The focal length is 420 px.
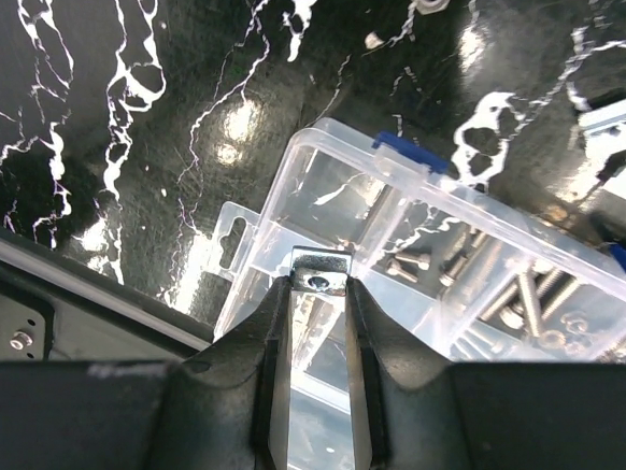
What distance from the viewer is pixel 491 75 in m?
0.164

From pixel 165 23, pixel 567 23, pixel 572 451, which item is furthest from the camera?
pixel 165 23

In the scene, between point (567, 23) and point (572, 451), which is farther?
point (567, 23)

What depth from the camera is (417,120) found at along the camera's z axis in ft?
0.590

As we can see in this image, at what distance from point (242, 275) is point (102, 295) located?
0.146 metres

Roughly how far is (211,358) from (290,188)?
0.136 m

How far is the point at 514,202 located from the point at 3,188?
0.285m

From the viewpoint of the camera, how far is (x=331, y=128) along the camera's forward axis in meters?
0.168

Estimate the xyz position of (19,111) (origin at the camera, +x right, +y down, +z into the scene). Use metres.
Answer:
(-0.155, -0.065, 0.224)

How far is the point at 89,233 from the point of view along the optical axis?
0.258 metres

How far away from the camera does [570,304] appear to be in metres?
0.201

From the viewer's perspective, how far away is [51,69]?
0.207 meters

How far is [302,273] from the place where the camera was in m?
0.144

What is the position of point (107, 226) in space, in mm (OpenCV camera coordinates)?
(-122, -5, 252)

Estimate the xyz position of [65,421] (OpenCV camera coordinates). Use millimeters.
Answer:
(-19, 14, 32)

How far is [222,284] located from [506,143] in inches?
6.78

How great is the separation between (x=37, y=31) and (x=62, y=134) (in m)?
0.050

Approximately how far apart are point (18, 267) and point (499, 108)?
0.317 m

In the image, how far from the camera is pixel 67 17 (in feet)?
0.630

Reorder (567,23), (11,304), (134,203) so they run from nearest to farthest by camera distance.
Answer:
(567,23)
(134,203)
(11,304)

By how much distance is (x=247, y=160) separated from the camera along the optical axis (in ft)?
0.683

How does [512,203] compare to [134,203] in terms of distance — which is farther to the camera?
[134,203]

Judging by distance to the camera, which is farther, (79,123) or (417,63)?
(79,123)
